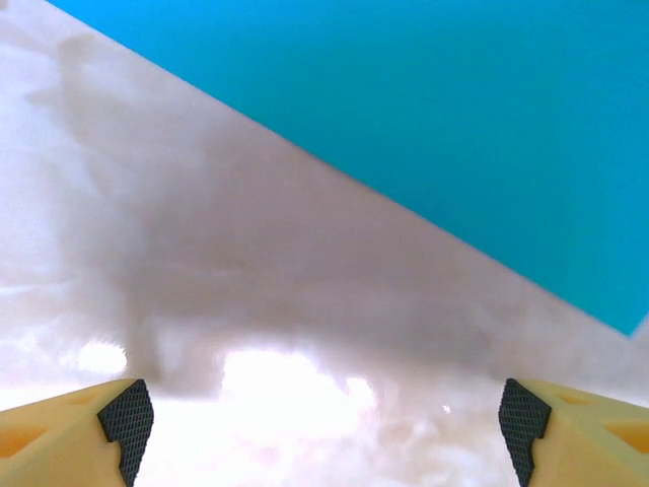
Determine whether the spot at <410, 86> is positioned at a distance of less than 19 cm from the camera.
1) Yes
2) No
1) Yes
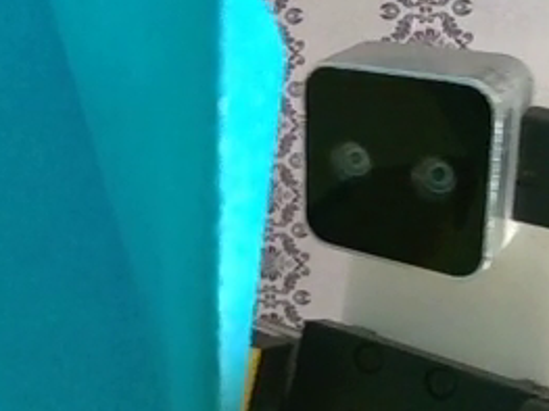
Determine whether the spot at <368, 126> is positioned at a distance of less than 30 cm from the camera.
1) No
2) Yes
2) Yes
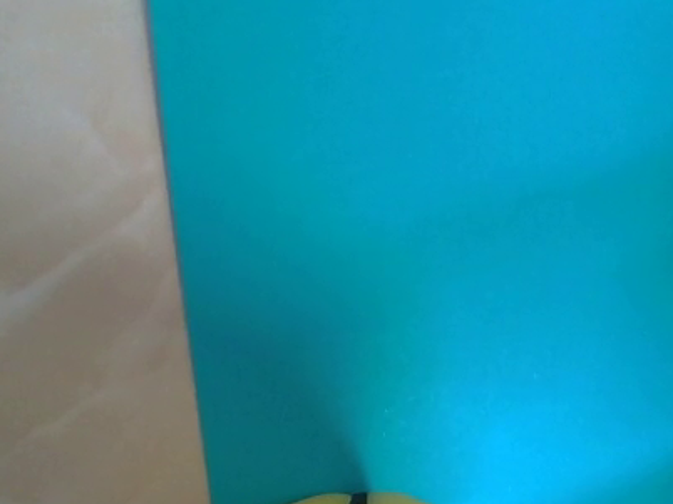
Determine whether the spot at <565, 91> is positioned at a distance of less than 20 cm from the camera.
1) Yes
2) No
1) Yes
